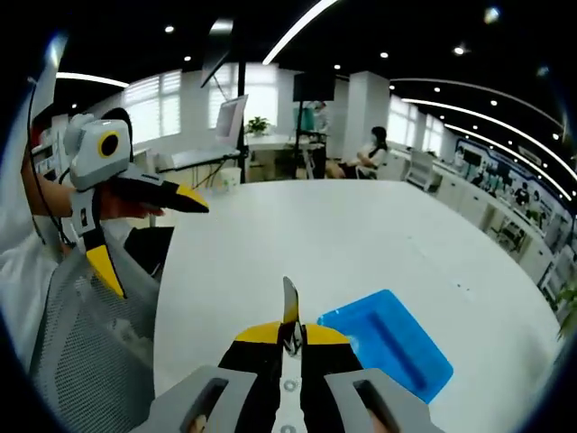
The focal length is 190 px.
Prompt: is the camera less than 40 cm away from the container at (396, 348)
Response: yep

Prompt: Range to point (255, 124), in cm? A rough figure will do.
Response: 268 cm.

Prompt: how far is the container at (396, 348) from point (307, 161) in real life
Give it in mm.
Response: Close to 2259 mm.

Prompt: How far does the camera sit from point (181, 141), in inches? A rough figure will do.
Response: Close to 131 in.

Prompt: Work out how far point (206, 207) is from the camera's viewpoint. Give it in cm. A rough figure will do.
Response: I'd say 21 cm.

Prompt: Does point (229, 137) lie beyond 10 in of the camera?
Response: yep

